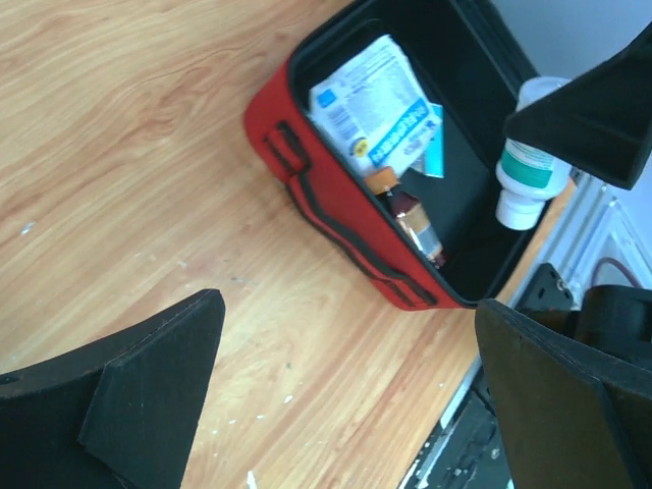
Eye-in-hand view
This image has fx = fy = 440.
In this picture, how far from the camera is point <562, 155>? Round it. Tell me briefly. 24 cm or so.
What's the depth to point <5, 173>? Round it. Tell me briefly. 29 cm.
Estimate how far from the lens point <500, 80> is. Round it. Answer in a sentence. It's about 42 cm away.
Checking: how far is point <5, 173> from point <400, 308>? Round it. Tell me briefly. Straight line: 32 cm.
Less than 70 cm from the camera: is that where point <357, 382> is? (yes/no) yes
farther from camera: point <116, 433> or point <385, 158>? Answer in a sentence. My answer is point <385, 158>.
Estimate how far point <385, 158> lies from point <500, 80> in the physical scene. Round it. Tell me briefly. approx 15 cm
